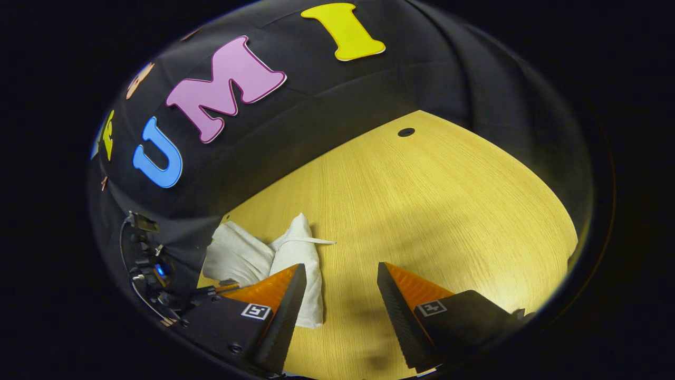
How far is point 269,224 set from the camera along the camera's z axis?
0.504m

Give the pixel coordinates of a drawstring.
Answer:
[311, 240]

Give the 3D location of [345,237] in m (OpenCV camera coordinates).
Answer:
(0.014, 0.096, 0.323)

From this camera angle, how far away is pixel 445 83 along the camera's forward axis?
17.72 inches

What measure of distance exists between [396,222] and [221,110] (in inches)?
24.37

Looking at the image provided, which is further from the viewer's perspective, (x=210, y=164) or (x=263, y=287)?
(x=210, y=164)

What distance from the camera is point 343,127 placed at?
585mm

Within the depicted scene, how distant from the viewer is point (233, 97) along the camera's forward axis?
0.372 metres

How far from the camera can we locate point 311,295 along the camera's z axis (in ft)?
0.755

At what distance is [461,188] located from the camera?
0.252 meters

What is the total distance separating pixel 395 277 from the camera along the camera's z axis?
11.4cm

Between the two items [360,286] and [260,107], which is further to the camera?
[260,107]

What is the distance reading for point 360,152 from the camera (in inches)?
20.70

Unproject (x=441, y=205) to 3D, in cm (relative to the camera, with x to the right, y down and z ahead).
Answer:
(18.0, 2.2, 25.6)

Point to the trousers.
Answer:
(264, 259)

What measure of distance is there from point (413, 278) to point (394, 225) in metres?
0.182

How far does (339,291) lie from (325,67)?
0.645 metres

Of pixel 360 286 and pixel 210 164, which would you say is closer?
pixel 360 286

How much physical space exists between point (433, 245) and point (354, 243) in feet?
0.469
